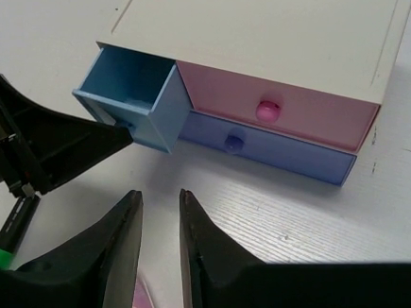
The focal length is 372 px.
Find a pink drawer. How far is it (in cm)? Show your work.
Pixel: (269, 102)
Endpoints: (187, 89), (368, 128)
Span in the image = √((368 − 187)² + (128 − 89)²) = 185 px
Physical span ≈ 14.8 cm
Depth = focal length × physical span / span in the image = 372 × 14.8 / 185 = 29.8 cm
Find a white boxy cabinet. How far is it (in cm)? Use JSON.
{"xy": [279, 11], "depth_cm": 28.6}
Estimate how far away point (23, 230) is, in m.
0.44
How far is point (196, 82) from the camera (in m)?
0.31
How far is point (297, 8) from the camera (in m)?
0.28
